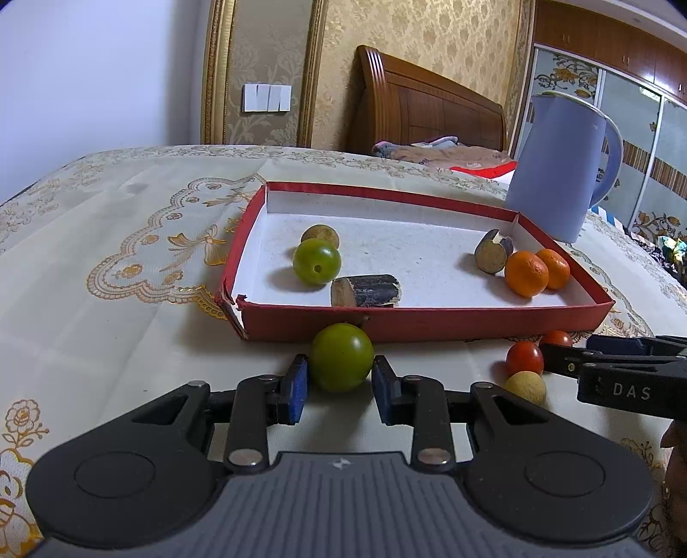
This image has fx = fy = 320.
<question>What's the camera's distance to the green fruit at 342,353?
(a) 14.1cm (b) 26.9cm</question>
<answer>(a) 14.1cm</answer>
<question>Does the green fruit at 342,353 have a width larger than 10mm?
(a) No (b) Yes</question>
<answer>(b) Yes</answer>
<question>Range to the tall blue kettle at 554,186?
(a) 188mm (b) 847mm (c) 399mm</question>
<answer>(c) 399mm</answer>
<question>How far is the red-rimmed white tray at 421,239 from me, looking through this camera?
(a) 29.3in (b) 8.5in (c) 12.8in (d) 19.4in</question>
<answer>(c) 12.8in</answer>
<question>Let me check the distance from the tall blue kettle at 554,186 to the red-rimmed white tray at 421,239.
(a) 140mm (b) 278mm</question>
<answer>(b) 278mm</answer>
